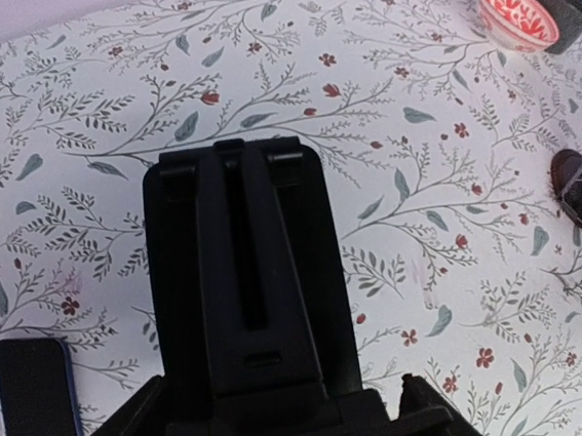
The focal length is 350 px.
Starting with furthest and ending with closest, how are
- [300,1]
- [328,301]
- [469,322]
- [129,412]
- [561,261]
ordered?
[300,1] > [561,261] > [469,322] > [328,301] > [129,412]

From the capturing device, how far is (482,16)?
12.53 inches

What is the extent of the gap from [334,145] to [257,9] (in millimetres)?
187

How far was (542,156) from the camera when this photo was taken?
29.6 cm

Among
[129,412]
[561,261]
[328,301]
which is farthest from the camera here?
[561,261]

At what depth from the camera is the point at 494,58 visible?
34.0cm

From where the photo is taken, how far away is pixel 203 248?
3.55 inches

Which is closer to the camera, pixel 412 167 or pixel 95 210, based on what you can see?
pixel 95 210

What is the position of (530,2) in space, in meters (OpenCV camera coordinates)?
(0.312, -0.279, 0.321)

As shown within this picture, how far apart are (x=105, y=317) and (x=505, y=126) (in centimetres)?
39.4

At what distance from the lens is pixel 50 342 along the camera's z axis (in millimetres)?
194

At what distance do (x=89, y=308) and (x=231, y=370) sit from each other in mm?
196

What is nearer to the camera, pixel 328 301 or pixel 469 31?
pixel 328 301

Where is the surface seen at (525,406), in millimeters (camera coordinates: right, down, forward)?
(190, 152, 211)

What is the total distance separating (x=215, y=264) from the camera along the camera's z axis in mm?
87

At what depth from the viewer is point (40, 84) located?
0.279 m

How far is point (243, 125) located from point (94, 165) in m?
0.127

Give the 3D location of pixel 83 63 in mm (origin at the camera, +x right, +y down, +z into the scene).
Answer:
(-211, -159, 291)

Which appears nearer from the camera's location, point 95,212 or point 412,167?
point 95,212

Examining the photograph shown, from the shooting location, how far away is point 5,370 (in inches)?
7.15

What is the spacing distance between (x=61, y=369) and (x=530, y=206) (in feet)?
1.329

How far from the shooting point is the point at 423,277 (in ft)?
0.796

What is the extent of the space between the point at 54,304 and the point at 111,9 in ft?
1.077
